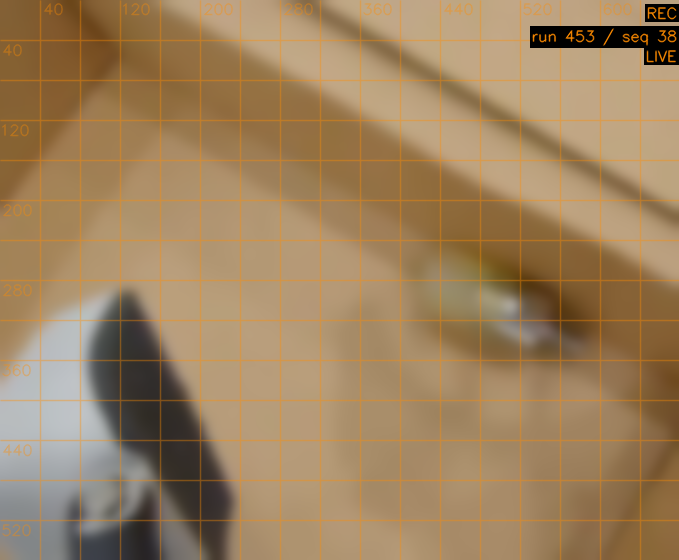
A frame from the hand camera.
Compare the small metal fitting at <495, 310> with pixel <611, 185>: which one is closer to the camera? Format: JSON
{"estimate": "pixel <611, 185>"}

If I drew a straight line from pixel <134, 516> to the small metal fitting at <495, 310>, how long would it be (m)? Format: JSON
{"estimate_m": 0.150}

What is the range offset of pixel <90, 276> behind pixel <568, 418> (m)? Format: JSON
{"estimate_m": 0.061}

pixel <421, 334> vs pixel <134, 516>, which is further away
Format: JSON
{"estimate": "pixel <421, 334>"}

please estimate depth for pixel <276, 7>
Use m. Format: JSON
{"estimate_m": 0.210}

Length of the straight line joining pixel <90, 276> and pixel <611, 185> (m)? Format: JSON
{"estimate_m": 0.208}

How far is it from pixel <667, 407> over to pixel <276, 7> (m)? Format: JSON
{"estimate_m": 0.190}

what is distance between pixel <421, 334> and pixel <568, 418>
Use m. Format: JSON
{"estimate_m": 0.062}

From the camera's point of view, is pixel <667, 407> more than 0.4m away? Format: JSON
{"estimate": false}

